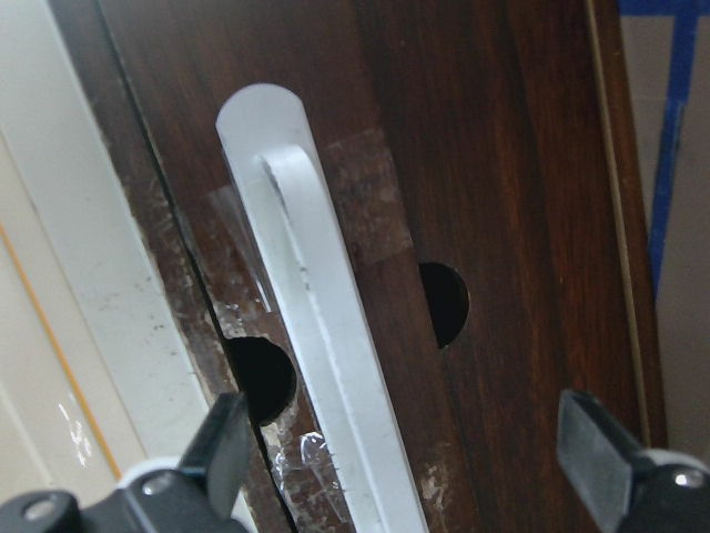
<question>distance from the point at (478, 152) to the point at (304, 270)?
[A] 132 millimetres
[B] 90 millimetres</question>
<answer>[B]</answer>
<question>Find the distance between the point at (478, 152) and the camera.
[A] 106 millimetres
[B] 211 millimetres</question>
<answer>[B]</answer>
<question>Which is closest to the camera between the point at (245, 403) and the point at (279, 328)?
[A] the point at (279, 328)
[B] the point at (245, 403)</question>
<answer>[B]</answer>
<question>Find the distance between the point at (304, 270) and the camera.
[A] 172 millimetres
[B] 45 millimetres
[C] 110 millimetres
[D] 71 millimetres</question>
<answer>[A]</answer>
<question>Which has the larger distance to the camera, the point at (392, 237) or the point at (615, 452)?
[A] the point at (392, 237)
[B] the point at (615, 452)</question>
<answer>[A]</answer>
<question>Where along the depth axis is the point at (292, 40), counting from the camera?
[A] 184 millimetres
[B] 867 millimetres
[C] 399 millimetres</question>
<answer>[A]</answer>
